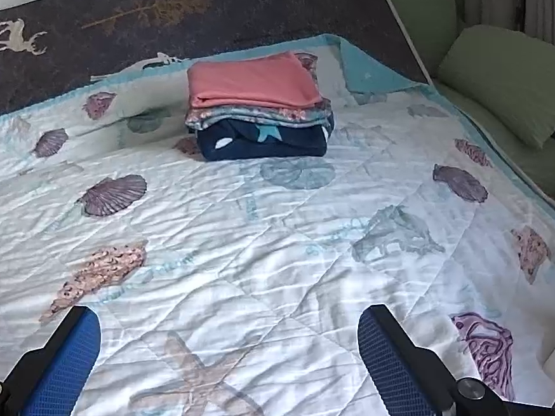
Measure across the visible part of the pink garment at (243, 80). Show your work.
Physical span ≈ 18.2 cm
Opposite edges: (188, 80), (313, 80)
Span in the image = 313 - 188 = 125 px
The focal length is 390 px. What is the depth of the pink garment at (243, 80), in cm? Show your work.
Depth = focal length · physical span / span in the image = 390 · 18.2 / 125 = 56.8 cm
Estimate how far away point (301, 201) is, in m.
0.48
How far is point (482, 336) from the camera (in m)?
0.28
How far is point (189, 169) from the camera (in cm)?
54.6
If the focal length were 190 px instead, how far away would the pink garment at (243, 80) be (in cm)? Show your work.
Depth = focal length · physical span / span in the image = 190 · 18.2 / 125 = 27.7 cm
